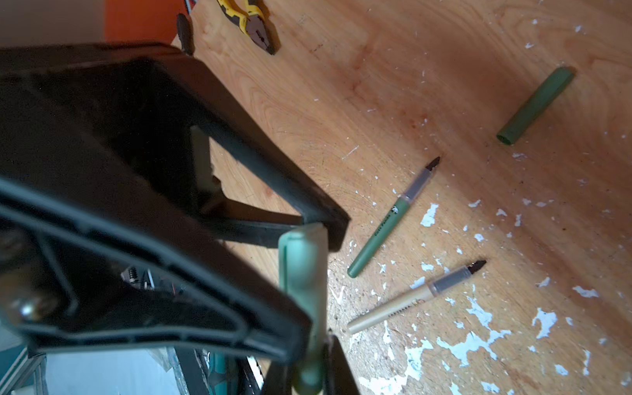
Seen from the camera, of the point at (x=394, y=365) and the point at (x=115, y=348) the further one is the point at (x=394, y=365).
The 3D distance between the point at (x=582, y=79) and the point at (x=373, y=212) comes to 0.172 meters.
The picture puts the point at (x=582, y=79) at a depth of 0.192 meters.
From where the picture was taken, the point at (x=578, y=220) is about 0.182 meters away.
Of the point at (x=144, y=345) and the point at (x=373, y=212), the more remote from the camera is the point at (x=373, y=212).
